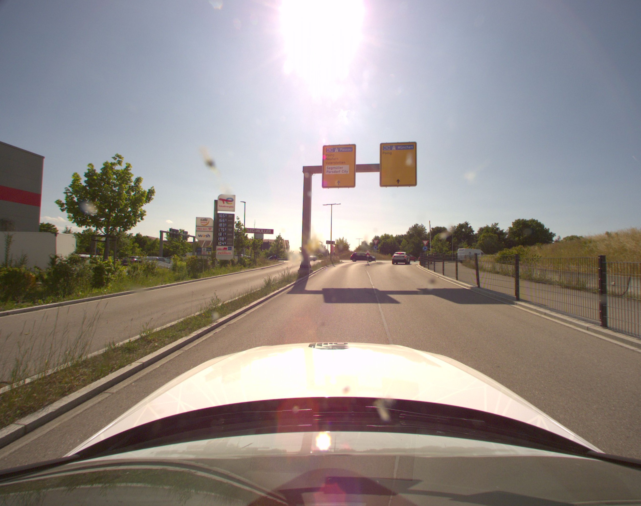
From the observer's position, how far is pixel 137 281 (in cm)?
1020

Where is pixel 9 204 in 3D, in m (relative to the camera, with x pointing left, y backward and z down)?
(22.97, -17.44, -3.39)

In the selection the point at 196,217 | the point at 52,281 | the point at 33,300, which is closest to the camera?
the point at 33,300

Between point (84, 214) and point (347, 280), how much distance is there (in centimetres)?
1158

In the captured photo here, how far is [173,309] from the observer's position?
6338 mm

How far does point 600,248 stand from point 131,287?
80.4 feet

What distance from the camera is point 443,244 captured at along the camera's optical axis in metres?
69.3

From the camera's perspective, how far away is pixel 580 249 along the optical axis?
1691 cm

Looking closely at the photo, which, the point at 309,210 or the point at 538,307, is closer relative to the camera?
the point at 538,307

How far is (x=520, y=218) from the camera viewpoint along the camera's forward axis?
239 feet

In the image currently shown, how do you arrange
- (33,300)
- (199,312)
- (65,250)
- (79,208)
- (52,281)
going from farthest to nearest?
1. (65,250)
2. (79,208)
3. (52,281)
4. (33,300)
5. (199,312)

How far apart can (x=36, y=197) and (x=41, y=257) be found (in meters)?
13.5

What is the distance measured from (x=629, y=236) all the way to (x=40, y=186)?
42820 millimetres

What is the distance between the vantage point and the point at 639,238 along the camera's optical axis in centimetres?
1419

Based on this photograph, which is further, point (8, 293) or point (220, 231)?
point (220, 231)

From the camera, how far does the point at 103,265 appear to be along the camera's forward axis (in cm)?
856

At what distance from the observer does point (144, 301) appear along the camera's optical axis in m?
7.18

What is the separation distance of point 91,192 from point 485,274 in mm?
21575

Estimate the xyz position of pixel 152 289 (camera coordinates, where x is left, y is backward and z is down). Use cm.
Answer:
(650, -904, 142)

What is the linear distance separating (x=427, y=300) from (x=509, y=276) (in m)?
11.9

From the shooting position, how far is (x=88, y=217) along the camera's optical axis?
9.70m

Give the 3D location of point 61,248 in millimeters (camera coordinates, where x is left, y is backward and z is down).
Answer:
(12608, -11485, -126)

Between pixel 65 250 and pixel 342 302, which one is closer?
pixel 342 302
